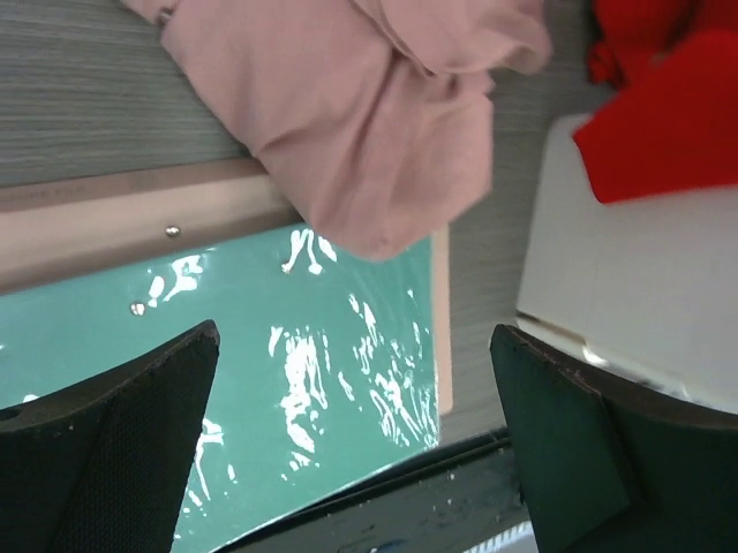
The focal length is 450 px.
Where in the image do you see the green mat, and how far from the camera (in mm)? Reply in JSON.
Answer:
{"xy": [323, 380], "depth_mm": 331}

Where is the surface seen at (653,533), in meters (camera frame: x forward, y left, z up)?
(0.073, -0.046, -0.042)

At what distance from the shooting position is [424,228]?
310mm

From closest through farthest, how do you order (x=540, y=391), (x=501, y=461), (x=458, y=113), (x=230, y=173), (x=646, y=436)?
(x=646, y=436), (x=540, y=391), (x=230, y=173), (x=458, y=113), (x=501, y=461)

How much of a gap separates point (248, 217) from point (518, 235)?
0.242m

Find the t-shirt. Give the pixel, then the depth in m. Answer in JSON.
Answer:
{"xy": [369, 127], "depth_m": 0.263}

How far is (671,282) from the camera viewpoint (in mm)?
299

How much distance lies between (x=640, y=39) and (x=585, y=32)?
4.4 centimetres

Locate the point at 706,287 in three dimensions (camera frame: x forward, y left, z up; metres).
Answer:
(0.280, -0.211, -0.005)

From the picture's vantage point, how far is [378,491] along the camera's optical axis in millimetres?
408

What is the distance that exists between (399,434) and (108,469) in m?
0.326

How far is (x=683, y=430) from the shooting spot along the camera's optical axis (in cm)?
6.4

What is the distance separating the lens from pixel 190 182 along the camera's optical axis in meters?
0.263

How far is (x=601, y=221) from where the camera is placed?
34.5cm

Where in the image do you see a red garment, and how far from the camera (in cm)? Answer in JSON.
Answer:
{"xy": [680, 104], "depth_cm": 26.7}

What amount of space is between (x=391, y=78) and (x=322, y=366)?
0.645 feet

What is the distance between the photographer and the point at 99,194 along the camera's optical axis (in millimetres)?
245

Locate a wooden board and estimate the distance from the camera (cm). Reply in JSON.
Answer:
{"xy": [115, 224], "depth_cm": 25.0}

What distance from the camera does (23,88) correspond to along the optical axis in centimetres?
22.9

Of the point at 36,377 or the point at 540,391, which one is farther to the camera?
the point at 36,377

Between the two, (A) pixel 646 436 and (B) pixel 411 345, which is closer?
(A) pixel 646 436
